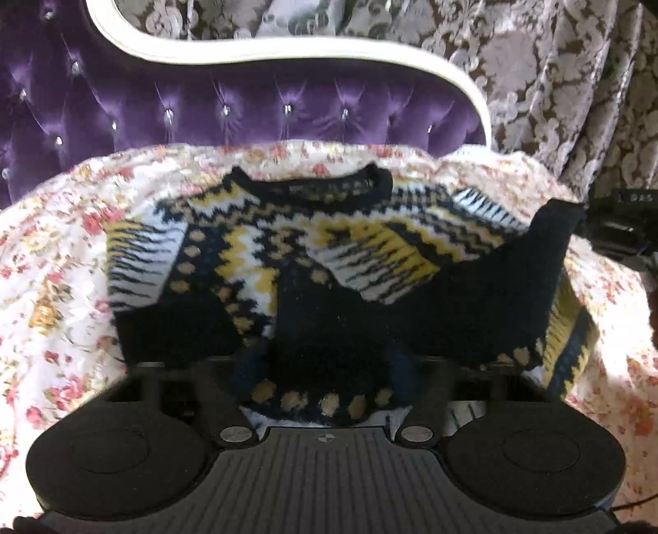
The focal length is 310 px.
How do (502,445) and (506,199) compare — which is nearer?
(502,445)

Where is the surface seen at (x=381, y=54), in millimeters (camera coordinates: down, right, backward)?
(-365, 94, -407)

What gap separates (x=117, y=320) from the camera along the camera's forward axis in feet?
0.444

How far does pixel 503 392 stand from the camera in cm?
7.4

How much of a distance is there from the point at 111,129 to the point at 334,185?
1.107ft

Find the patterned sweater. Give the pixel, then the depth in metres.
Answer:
[288,255], 0.210 metres

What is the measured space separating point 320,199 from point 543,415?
0.269 m

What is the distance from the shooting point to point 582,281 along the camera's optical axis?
290 millimetres

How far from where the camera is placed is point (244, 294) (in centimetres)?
17.5

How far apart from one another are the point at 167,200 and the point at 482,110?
0.631 m

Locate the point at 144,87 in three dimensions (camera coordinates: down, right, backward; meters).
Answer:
(-0.267, -0.259, -0.320)

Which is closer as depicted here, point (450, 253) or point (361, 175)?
point (450, 253)

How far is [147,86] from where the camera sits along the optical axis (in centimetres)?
32.1

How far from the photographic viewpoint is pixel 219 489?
1.70 inches

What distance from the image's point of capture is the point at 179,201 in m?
0.250

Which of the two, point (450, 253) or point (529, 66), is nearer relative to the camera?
point (450, 253)

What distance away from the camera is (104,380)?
0.128 metres

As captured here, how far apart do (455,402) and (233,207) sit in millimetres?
241
